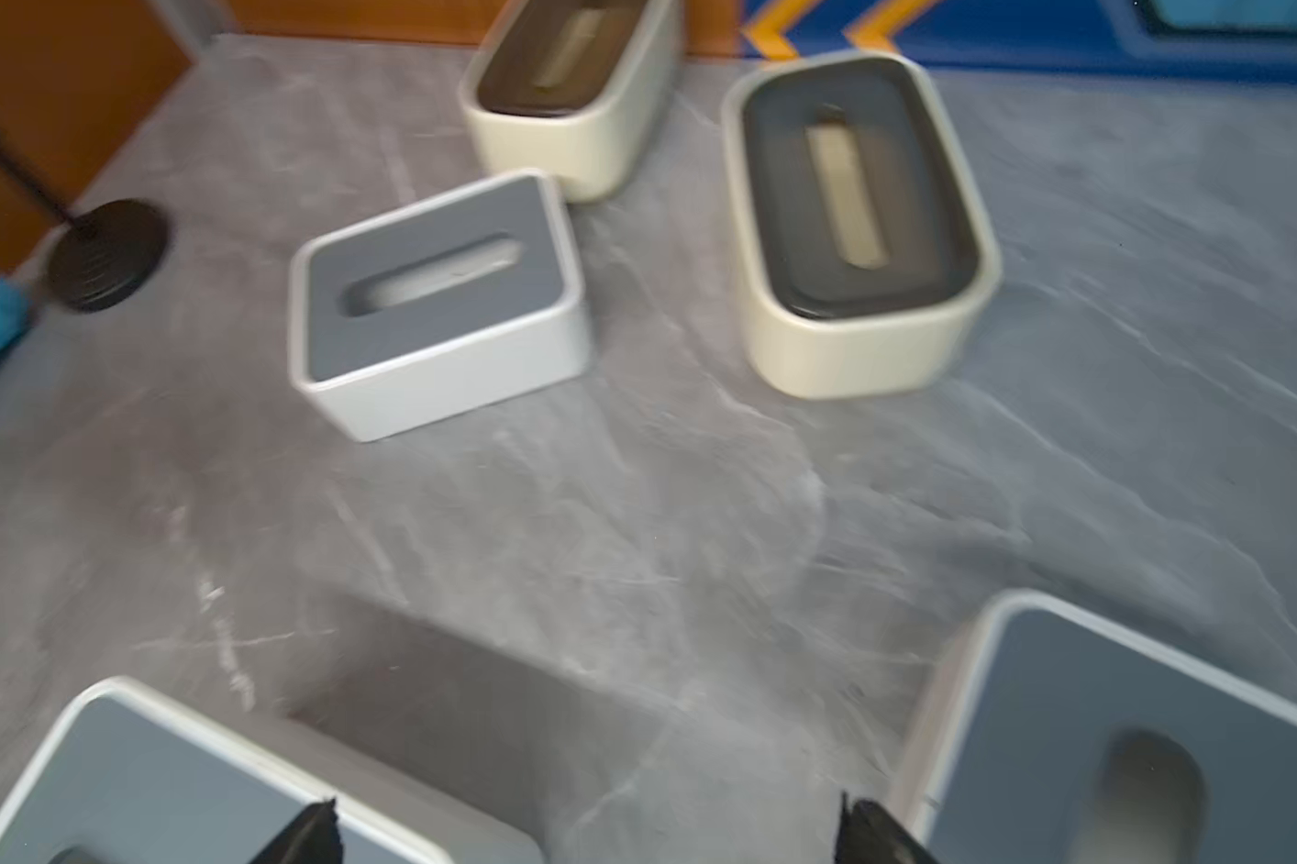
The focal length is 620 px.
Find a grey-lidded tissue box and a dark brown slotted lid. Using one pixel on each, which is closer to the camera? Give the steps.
Grey-lidded tissue box: at (436, 320), depth ≈ 37.0 cm
Dark brown slotted lid: at (558, 56), depth ≈ 45.1 cm
Compare the depths: 37.0 < 45.1
Closer: grey-lidded tissue box
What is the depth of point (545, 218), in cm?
38.9
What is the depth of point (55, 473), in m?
0.46
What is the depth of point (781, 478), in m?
0.35
